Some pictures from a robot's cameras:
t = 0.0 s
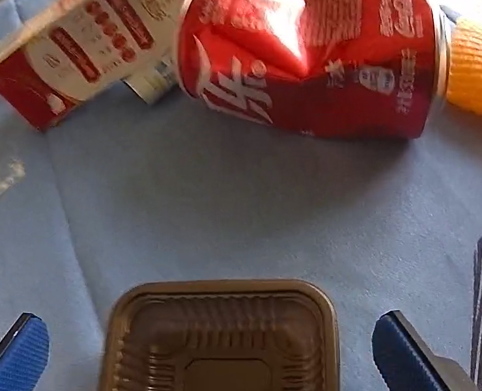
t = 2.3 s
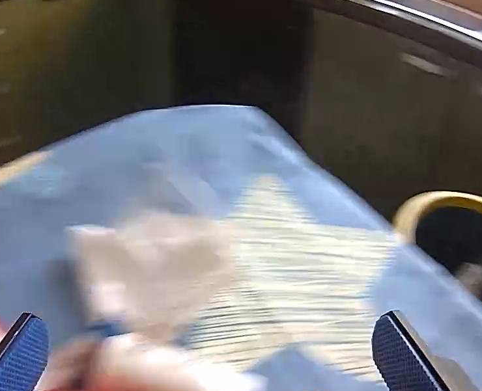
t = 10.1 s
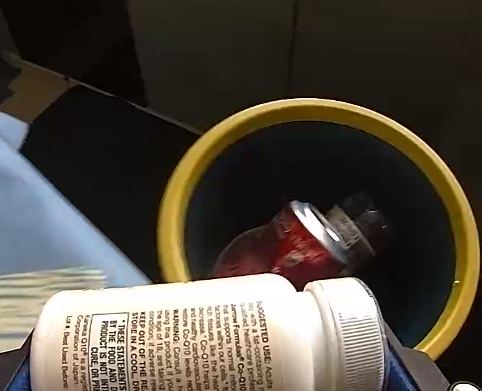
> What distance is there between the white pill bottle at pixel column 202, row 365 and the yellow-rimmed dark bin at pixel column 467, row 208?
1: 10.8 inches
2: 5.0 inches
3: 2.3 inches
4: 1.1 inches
1
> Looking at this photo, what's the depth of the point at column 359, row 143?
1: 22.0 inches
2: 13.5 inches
2
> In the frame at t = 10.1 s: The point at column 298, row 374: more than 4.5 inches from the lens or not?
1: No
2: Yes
1
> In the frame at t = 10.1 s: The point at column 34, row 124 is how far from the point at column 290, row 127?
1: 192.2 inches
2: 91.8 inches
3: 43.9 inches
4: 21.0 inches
3
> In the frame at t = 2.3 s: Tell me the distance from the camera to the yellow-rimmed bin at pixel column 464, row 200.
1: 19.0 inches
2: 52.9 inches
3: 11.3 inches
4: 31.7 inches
1
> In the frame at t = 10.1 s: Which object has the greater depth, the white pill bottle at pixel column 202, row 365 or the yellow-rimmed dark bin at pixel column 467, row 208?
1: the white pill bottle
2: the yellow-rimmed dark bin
2
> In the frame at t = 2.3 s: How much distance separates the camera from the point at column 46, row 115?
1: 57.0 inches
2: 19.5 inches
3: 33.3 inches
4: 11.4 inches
1
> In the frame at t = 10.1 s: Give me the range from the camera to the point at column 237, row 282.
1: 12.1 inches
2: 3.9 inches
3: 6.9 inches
2
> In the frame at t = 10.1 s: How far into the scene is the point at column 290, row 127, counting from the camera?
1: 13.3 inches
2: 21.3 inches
1
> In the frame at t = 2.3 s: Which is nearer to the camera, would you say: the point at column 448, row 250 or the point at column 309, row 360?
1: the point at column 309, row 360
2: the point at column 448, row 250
1
